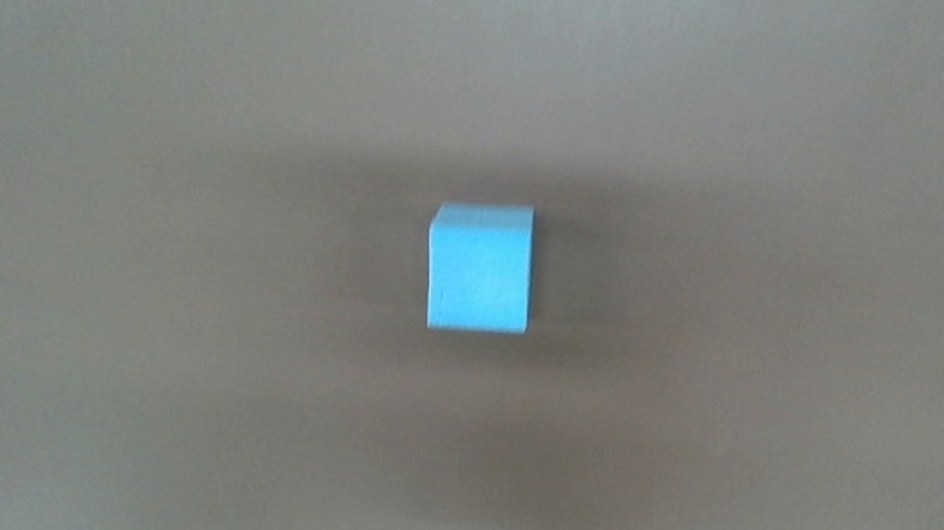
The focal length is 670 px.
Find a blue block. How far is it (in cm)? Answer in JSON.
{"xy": [479, 244], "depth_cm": 37.3}
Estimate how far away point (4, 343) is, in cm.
47.7
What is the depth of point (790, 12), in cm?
37.6
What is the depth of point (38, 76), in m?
0.403
